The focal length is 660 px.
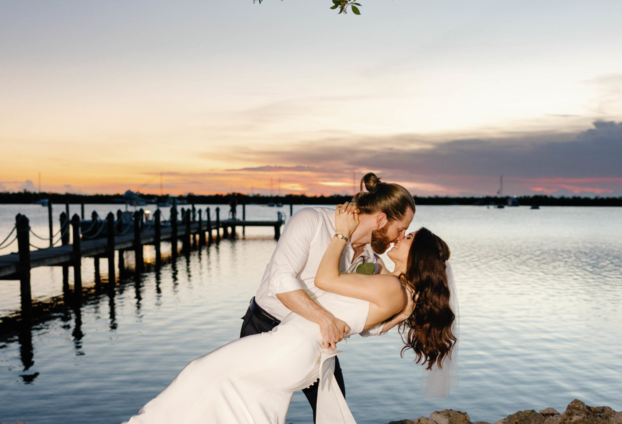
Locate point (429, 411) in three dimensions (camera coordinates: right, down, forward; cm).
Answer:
(174, 293, 943)

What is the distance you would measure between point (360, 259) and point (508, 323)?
12.9 m

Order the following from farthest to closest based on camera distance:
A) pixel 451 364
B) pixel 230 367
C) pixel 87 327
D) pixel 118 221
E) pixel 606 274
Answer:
pixel 118 221
pixel 606 274
pixel 87 327
pixel 451 364
pixel 230 367

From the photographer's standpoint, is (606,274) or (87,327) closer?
(87,327)

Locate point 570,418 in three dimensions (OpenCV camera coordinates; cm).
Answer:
(253, 201, 620)

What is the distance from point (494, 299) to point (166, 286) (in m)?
11.5

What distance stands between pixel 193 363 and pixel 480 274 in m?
24.2

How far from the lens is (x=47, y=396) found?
406 inches

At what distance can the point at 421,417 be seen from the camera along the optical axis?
20.6 feet

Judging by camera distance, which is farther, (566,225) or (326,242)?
(566,225)

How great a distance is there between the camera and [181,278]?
25985 millimetres

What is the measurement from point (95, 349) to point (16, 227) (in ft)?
16.6

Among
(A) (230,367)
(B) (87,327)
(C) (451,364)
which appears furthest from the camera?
(B) (87,327)

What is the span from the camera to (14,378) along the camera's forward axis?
37.5 feet

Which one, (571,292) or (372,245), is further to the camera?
(571,292)

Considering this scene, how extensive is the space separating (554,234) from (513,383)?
50.1 metres

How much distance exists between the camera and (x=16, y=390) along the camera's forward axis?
423 inches

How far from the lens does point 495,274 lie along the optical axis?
26411 mm

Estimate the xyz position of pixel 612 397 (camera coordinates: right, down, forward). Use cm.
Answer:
(480, 295, 1010)

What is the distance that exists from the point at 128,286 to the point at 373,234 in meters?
21.6

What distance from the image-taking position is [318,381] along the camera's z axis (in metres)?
3.96

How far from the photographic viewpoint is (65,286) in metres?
23.0

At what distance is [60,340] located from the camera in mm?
14671
